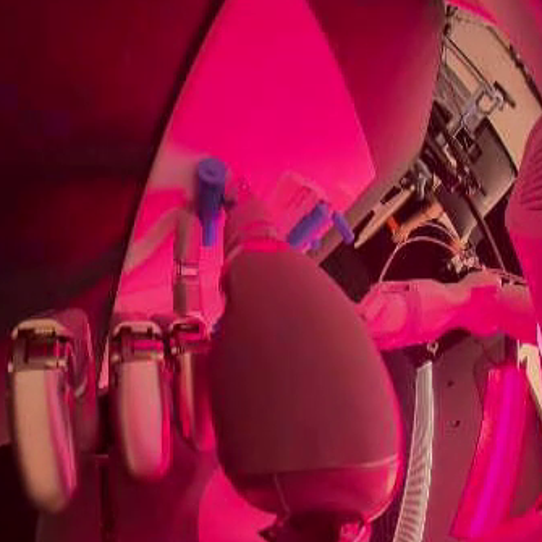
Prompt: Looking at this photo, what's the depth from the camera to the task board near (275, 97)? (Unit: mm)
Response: 100 millimetres

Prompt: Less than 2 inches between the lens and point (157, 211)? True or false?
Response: false

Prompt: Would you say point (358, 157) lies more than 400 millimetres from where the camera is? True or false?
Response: false

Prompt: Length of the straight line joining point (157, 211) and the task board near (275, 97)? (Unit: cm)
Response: 7.9 centimetres

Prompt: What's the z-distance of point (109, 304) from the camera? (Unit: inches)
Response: 5.1 inches

